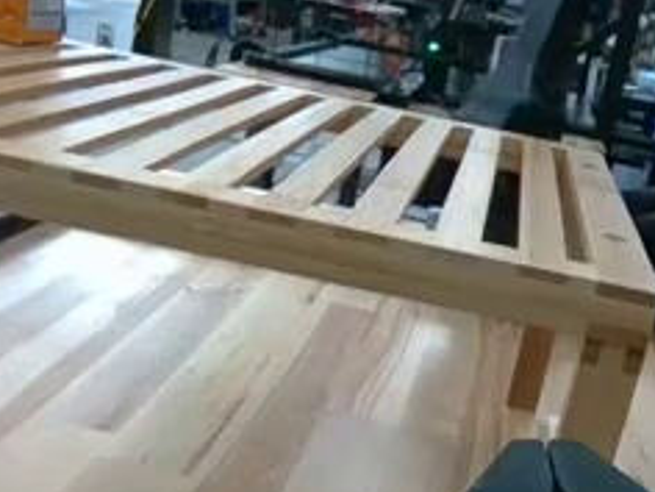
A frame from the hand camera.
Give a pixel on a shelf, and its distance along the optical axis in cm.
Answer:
column 220, row 129, 38 cm
